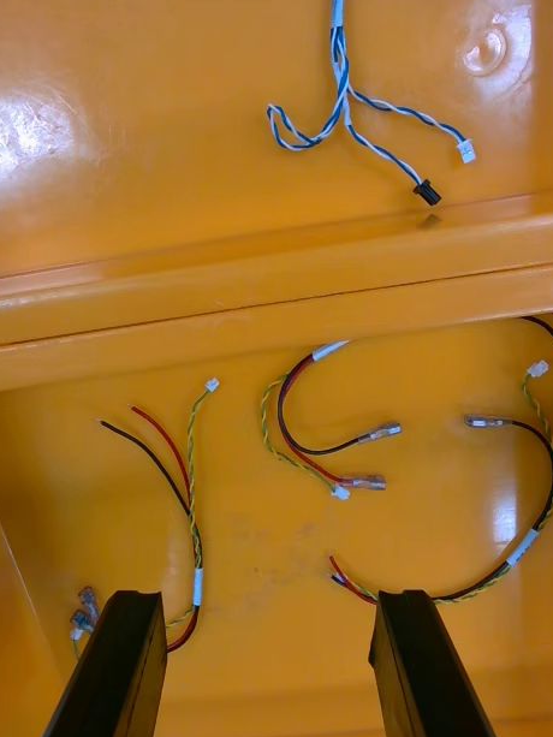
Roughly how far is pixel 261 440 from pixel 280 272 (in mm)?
109

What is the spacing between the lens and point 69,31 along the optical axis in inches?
7.14

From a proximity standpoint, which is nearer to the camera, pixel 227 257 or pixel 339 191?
pixel 227 257

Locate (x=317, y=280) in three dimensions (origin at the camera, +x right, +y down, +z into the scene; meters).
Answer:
(0.013, -0.027, 0.148)

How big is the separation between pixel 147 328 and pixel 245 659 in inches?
8.86

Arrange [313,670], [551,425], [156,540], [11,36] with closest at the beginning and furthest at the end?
[11,36], [551,425], [156,540], [313,670]

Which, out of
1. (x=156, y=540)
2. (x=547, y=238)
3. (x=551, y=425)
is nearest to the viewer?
(x=547, y=238)

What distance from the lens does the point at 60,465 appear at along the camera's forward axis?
0.238 m

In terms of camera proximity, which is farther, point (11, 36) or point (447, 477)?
point (447, 477)

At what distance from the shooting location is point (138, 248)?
0.207 m

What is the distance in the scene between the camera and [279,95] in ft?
0.618

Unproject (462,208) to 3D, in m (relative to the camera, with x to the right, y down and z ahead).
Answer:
(0.076, -0.065, 0.195)

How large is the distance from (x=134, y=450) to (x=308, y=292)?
0.443 ft

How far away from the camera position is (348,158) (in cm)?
19.6

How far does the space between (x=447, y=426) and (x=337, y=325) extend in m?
0.110

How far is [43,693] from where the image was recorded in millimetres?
270

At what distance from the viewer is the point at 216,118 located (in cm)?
19.1

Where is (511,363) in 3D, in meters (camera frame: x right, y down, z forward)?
(0.110, -0.002, 0.222)

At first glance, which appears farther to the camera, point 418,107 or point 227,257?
point 418,107

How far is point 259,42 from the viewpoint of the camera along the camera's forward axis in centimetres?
18.3

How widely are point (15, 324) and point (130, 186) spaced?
0.081m

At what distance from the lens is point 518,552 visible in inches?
9.85

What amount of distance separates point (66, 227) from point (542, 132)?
202 mm
